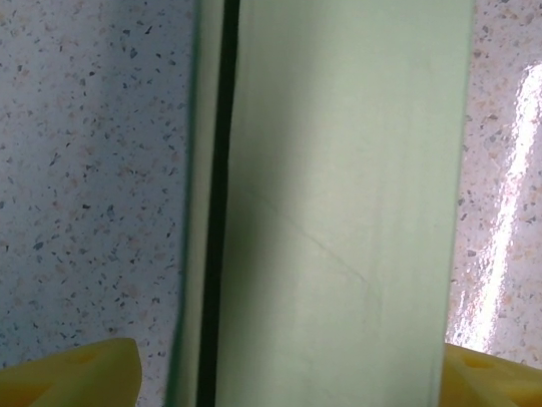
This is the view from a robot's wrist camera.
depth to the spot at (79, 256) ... 0.176 m.
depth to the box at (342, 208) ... 0.063 m.
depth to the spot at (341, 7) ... 0.063 m.
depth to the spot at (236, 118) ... 0.066 m.
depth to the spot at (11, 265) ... 0.179 m.
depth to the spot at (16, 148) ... 0.179 m.
